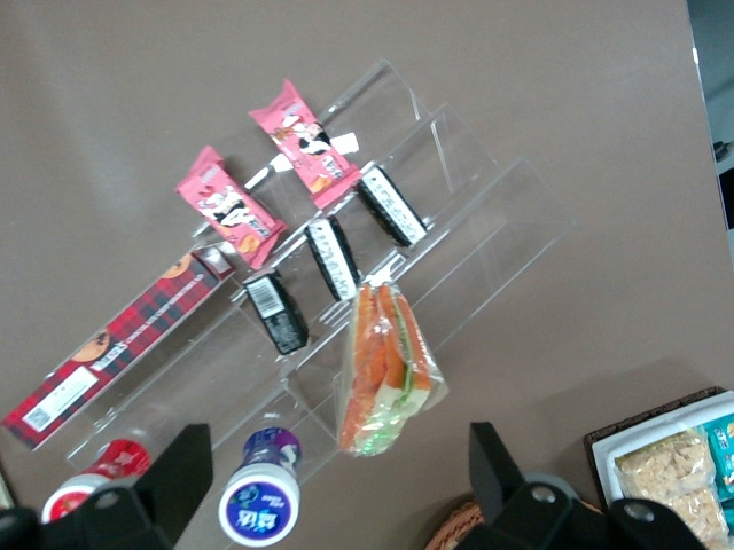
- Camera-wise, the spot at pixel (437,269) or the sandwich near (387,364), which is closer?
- The sandwich near (387,364).
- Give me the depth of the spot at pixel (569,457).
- 58.1 centimeters.
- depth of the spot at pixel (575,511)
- 9.3 centimeters.
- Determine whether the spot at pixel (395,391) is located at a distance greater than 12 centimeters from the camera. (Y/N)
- Y.
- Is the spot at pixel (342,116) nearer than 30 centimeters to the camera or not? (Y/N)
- N.
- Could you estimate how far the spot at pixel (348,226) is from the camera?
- 51.9 centimeters.
